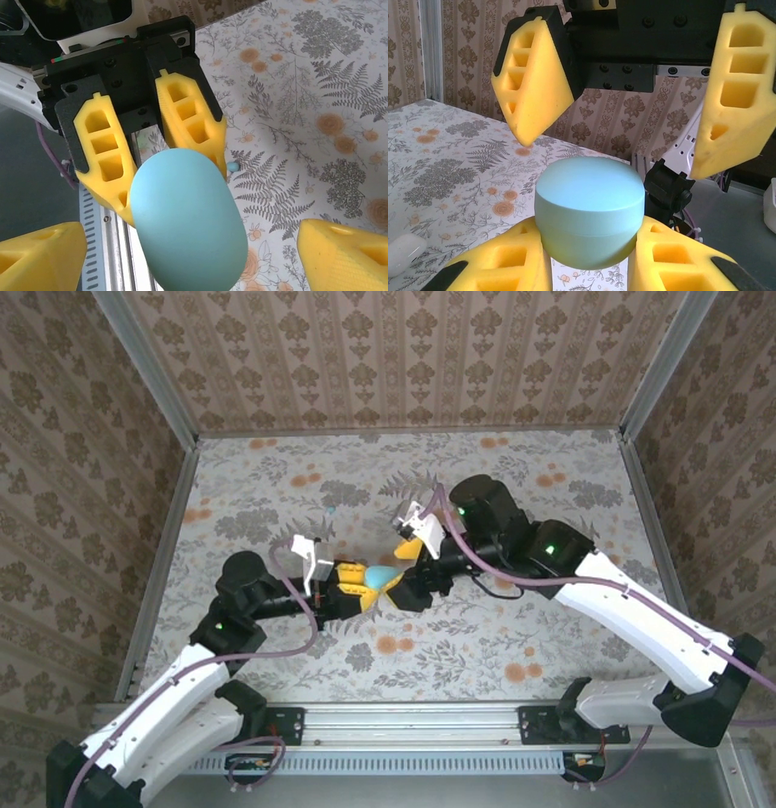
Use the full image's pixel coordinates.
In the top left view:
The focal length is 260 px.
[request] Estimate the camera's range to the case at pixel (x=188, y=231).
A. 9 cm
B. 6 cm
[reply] A
